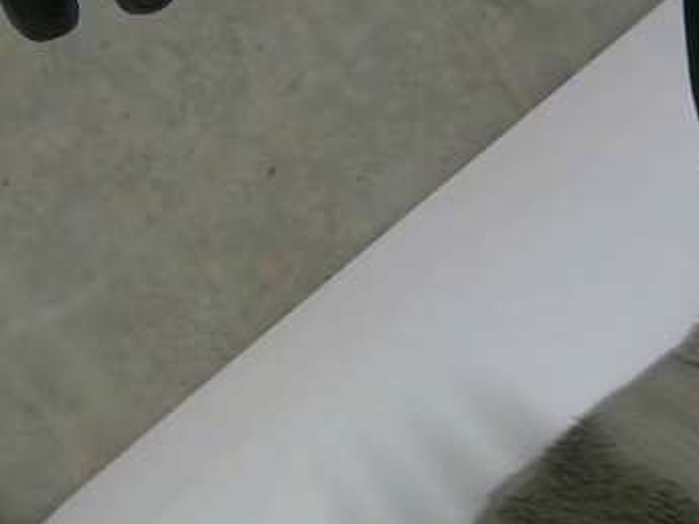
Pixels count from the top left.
(1) How much distance separates the camera from the point at (x=402, y=77)? Round it.
Solution: About 65 cm.
(2) What distance separates the point at (x=181, y=316) from the camera? Round it.
Solution: About 66 cm.
(3) What's the camera's distance to the point at (x=108, y=290)? Round it.
Solution: About 64 cm.
(4) Along the viewing direction, how far away is the point at (x=381, y=134)? Round it.
Solution: About 66 cm.
(5) Depth estimate for the point at (x=341, y=156), please. Round it.
Solution: About 66 cm.
(6) The point at (x=150, y=353) is how far from the camera? Round it.
Solution: About 66 cm.
